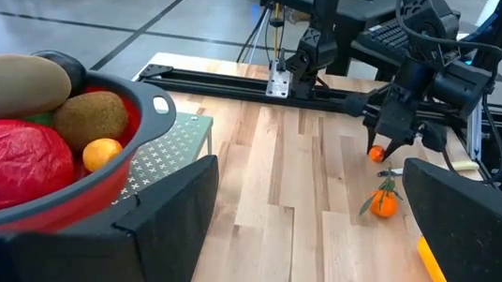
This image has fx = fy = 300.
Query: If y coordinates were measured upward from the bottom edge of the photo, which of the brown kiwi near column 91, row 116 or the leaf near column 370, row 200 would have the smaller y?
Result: The leaf.
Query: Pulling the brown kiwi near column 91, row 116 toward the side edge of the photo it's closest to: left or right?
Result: Left.
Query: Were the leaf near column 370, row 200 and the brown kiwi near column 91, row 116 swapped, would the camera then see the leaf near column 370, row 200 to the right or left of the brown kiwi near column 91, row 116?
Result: Left.
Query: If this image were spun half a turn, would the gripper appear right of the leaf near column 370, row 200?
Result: Yes.
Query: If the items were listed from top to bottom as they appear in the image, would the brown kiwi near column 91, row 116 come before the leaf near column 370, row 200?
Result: Yes.
